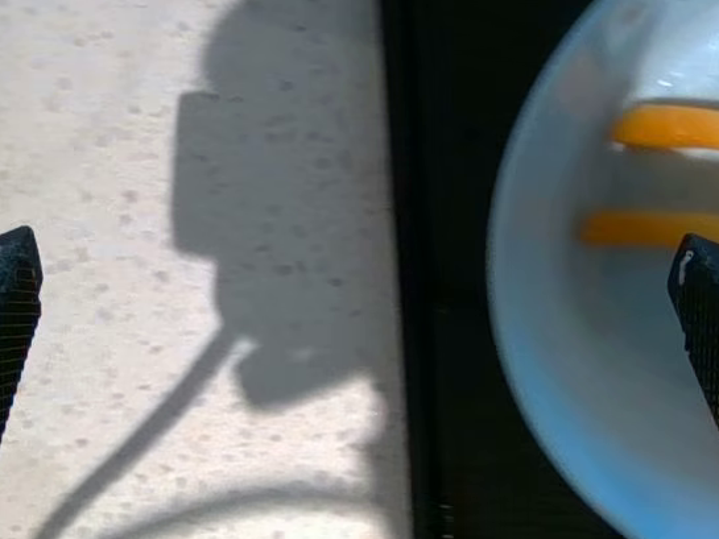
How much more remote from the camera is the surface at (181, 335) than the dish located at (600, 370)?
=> 48 mm
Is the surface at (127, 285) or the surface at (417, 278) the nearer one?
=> The surface at (417, 278)
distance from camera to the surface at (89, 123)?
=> 219 mm
